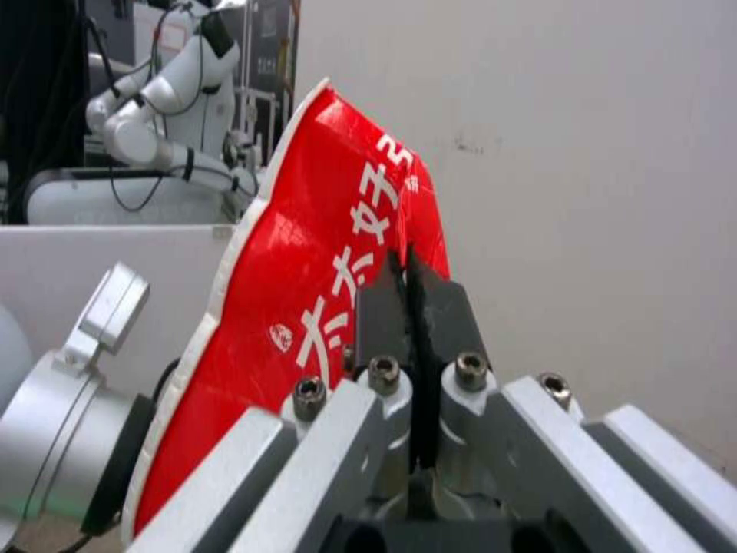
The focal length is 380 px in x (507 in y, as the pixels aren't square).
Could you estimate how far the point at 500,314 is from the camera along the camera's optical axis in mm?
1327

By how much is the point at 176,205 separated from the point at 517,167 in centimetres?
110.8

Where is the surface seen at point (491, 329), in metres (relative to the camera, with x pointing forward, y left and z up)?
(1.350, -0.439, -0.146)

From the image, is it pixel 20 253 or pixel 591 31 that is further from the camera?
pixel 591 31

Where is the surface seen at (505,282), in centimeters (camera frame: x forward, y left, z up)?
(130.8, -47.4, -1.7)

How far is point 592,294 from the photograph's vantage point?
3.637 ft

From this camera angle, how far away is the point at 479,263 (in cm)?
138.0

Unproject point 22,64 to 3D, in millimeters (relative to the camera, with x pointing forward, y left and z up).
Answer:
(1657, 1539, 702)

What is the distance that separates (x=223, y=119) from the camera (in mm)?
1275

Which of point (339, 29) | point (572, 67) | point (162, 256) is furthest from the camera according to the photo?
point (339, 29)

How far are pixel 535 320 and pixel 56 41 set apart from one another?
227.8cm

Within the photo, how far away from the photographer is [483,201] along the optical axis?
53.48 inches

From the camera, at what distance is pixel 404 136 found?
1.610 m

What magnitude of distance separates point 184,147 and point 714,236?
139.8cm

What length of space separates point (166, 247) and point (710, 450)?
133.0 centimetres

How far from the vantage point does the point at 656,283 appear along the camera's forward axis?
0.992m

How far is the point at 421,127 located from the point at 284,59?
2034 mm

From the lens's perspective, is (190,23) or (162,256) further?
(190,23)

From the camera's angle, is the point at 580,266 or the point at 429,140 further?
the point at 429,140

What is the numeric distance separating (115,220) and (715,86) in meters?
1.592

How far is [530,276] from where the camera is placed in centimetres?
124.2

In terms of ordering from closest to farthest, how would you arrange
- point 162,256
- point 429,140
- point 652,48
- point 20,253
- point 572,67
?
point 20,253, point 162,256, point 652,48, point 572,67, point 429,140

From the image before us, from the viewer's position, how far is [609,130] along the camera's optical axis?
1.058 meters
